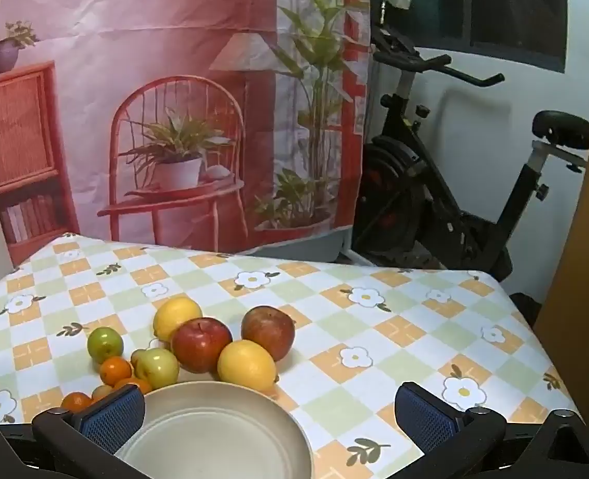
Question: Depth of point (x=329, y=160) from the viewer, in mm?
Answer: 1374 millimeters.

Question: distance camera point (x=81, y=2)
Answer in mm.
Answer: 722 millimeters.

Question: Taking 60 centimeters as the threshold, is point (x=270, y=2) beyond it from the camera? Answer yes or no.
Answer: Yes.

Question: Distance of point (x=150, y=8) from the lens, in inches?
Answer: 32.9 inches.

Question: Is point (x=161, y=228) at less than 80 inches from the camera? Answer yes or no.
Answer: Yes.

